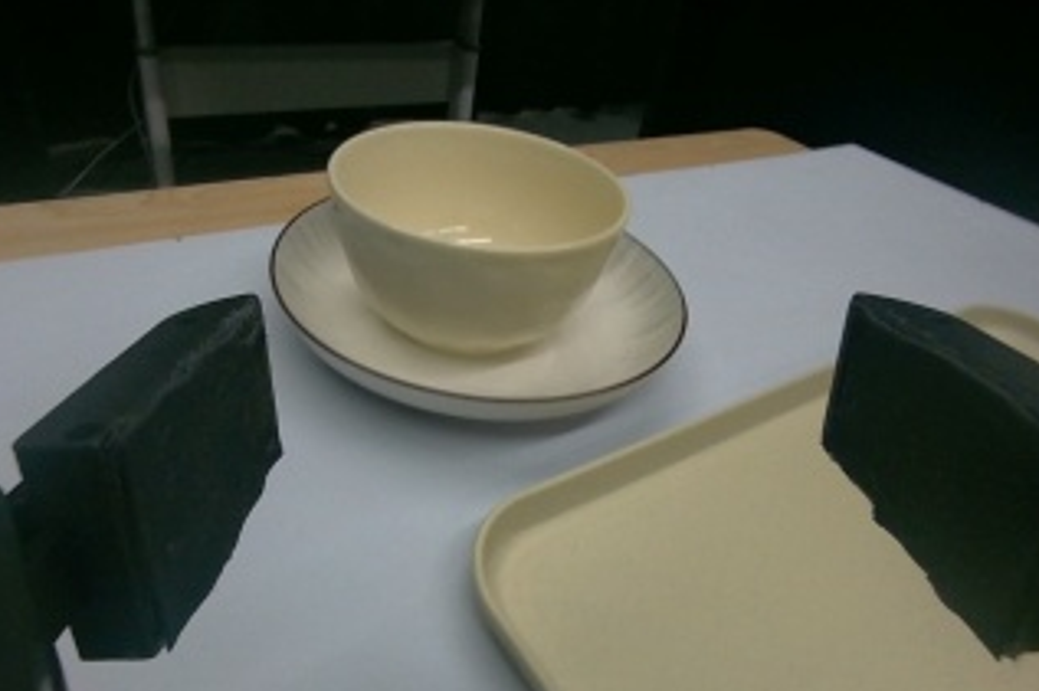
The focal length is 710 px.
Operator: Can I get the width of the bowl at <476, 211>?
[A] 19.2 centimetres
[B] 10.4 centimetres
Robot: B
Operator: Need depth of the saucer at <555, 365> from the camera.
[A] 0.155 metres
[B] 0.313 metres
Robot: B
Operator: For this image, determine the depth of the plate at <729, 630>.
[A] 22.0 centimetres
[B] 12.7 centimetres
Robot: A
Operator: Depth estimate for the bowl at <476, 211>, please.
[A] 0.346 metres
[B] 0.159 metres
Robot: A
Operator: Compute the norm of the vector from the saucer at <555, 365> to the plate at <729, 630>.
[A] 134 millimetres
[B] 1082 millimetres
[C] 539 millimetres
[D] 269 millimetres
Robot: A
